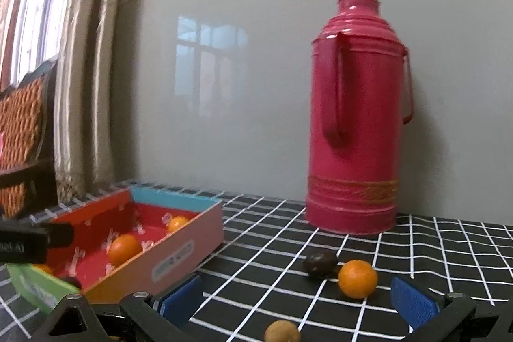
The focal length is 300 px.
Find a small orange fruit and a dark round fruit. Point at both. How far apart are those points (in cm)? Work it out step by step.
Small orange fruit: at (357, 276), depth: about 26.8 cm
Dark round fruit: at (321, 263), depth: about 30.8 cm
Offset in the image plane: about 3.0 cm
Depth offset = 30.8 - 26.8 = 4.0 cm
Total distance = sqrt(offset in the image plane^2 + depth offset^2) = sqrt(3.0^2 + 4.0^2) = 5.0 cm
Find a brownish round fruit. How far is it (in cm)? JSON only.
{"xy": [283, 334], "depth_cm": 20.0}
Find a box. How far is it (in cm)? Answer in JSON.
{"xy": [141, 211], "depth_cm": 41.3}
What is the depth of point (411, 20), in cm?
45.1
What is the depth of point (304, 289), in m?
0.294
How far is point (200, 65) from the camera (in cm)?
61.1
